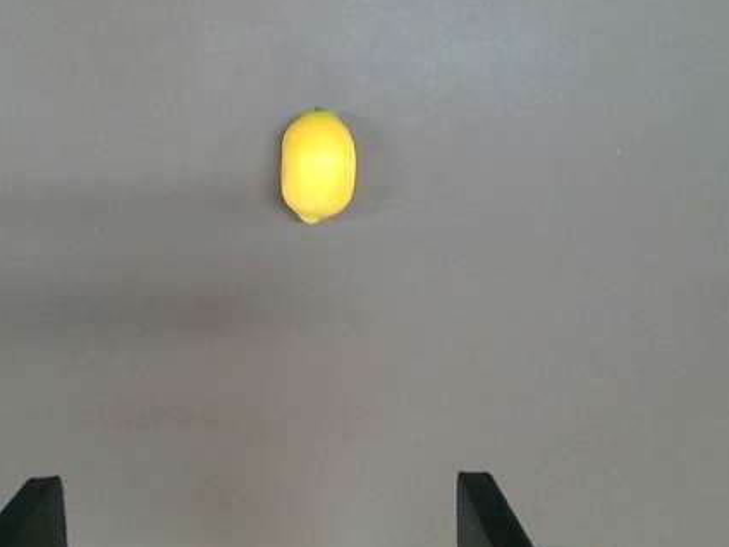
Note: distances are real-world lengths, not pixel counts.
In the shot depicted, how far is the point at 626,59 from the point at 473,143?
0.143m

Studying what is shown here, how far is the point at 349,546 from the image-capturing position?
67.1 centimetres

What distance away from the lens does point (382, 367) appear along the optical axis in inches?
24.53

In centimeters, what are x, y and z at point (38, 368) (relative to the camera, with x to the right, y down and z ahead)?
(-30.6, 9.0, 60.3)

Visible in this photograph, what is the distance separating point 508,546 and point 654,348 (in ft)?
1.858

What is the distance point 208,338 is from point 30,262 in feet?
0.576

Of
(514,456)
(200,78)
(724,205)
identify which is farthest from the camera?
(514,456)

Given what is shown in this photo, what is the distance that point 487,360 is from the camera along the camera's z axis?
2.060ft

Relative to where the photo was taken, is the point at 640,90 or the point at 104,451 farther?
the point at 104,451

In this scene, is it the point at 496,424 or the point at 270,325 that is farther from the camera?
the point at 496,424

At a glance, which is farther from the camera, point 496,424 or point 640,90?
point 496,424

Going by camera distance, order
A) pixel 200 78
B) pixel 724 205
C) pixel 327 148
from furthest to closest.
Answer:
pixel 724 205 → pixel 200 78 → pixel 327 148

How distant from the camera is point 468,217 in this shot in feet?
1.944

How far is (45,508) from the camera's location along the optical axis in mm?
135

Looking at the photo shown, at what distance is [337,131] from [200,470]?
35.4cm

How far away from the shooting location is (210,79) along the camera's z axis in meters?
0.546

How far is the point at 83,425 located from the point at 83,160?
0.830 feet

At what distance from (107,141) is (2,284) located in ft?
0.546

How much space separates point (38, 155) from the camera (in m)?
0.552

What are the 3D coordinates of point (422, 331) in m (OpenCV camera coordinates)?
(0.051, 0.052, 0.617)

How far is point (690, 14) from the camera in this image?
22.05 inches

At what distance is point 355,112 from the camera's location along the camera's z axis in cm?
56.2

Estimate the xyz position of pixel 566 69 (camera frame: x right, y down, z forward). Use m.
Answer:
(0.168, -0.171, 0.565)
